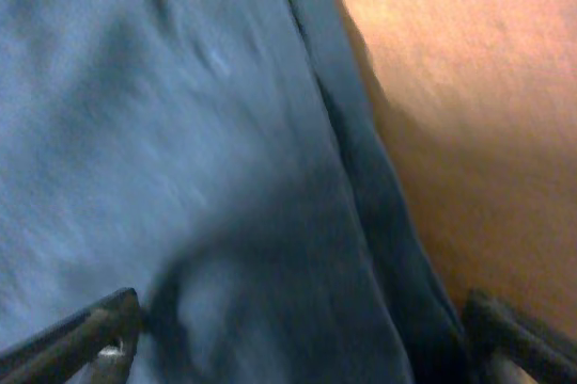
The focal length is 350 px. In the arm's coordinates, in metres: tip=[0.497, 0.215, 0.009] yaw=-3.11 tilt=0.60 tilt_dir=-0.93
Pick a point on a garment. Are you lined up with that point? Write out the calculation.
Garment: pixel (177, 176)
Where the gripper would land if lowered straight down: (316, 305)
Gap right in the image ≈ -0.052 m
Gap up in the image ≈ 0.041 m
Image right, in the arm's axes = (cos(yaw), sin(yaw)) = (cos(-3.11), sin(-3.11)) = (-1.000, -0.032)
Image up, in the arm's axes = (-sin(yaw), cos(yaw)) = (0.032, -1.000)
Move = gap right × image right + gap up × image up = -0.052 × (-1.000, -0.032) + 0.041 × (0.032, -1.000) = (0.053, -0.039) m
Target = tip + move = (0.497, 0.215) + (0.053, -0.039) = (0.550, 0.176) m
Distance to move = √(0.053² + (-0.039)²) = 0.066 m
Lined up (within 0.02 m)? 0.066 ≥ 0.02, so no
